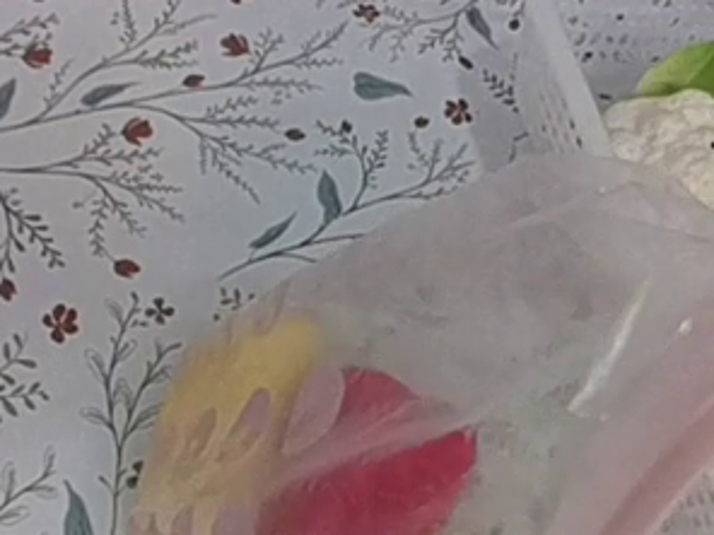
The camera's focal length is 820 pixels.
**Depth to the surface at (331, 102), please.**
The camera is 17.0 in from the surface at (331, 102).

**What's the camera depth reading for the surface at (61, 500)?**
I'd say 12.8 in.

**closer to camera: the surface at (165, 331) or the surface at (367, 39)?**
The surface at (165, 331) sits closer.

**So is the surface at (109, 66) further from the camera than 8 in, would you say? Write 1 for yes and 0 for no.**
1

**Distance from the surface at (109, 66) to the surface at (428, 198)?**
About 7.1 in, straight-line.

